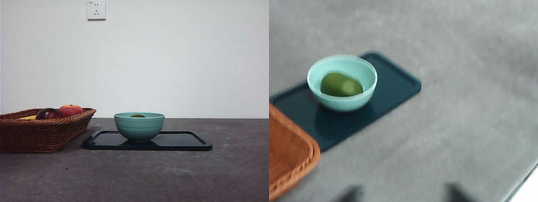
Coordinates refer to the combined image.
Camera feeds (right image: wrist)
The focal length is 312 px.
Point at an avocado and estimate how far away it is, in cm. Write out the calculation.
Position in the image: (342, 84)
Edge pixels: (321, 84), (360, 84)
Span in the image = 360 - 321 = 39 px
Real span ≈ 7.1 cm
Depth = focal length × real span / span in the image = 312 × 7.1 / 39 = 56.8 cm
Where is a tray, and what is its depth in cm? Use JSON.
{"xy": [389, 83], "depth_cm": 63.9}
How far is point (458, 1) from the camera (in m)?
0.933
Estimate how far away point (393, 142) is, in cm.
53.7
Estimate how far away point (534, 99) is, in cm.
64.2
